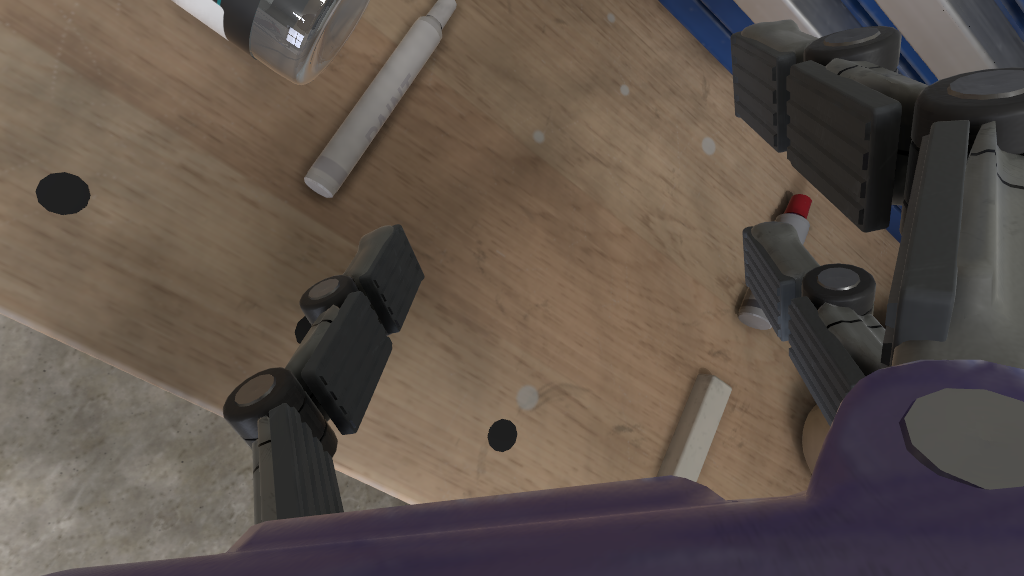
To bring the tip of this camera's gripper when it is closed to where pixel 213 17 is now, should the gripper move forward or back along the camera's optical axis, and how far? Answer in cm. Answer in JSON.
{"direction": "forward", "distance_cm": 7.2}

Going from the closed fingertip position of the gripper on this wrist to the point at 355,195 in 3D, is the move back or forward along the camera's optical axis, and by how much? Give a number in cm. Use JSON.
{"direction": "forward", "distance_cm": 13.2}

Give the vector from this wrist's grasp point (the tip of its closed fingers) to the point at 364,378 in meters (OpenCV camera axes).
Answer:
(-0.050, 0.037, -0.020)

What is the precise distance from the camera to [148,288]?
0.237 metres

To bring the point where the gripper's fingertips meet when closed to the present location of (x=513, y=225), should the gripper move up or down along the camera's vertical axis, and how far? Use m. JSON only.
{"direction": "up", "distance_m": 0.023}

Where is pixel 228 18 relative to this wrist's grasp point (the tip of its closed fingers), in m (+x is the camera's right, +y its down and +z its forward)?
(-0.131, -0.096, 0.069)

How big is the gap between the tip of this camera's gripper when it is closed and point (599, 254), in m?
0.198

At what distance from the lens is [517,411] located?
30.8cm

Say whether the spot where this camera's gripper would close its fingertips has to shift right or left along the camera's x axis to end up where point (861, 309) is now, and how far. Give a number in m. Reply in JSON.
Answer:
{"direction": "right", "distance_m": 0.065}

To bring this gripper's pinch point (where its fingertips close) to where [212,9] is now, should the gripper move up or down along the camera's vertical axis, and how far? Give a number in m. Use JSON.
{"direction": "up", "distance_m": 0.099}

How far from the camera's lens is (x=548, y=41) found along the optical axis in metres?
0.333

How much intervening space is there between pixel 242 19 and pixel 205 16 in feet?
0.069

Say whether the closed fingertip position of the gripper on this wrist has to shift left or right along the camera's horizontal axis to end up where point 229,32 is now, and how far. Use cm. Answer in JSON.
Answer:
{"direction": "left", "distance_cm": 13.5}

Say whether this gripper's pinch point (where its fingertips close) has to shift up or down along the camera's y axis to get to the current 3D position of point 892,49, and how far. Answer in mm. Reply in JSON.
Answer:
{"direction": "up", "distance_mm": 26}

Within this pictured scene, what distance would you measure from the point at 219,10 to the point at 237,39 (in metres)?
0.013

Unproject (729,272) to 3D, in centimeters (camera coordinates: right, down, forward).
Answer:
(16.0, -1.1, 38.5)

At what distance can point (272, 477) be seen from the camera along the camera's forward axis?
0.086 meters

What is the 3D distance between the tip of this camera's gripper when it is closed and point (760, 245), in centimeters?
5.4

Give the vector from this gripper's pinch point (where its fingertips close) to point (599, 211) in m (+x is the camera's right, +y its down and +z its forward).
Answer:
(0.042, -0.035, 0.195)
